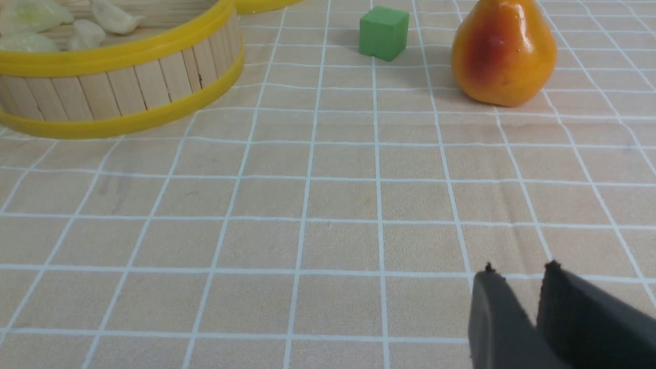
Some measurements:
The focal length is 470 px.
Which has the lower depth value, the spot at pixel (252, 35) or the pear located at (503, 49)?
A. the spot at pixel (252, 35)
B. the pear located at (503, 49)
B
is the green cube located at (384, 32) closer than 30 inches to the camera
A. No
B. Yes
B
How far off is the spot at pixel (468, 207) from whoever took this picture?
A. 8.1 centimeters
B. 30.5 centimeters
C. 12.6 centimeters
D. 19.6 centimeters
B
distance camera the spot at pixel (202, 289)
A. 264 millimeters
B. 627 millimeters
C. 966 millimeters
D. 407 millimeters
A
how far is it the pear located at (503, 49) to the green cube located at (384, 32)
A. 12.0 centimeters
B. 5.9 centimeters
A
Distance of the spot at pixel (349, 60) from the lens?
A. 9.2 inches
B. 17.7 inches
B
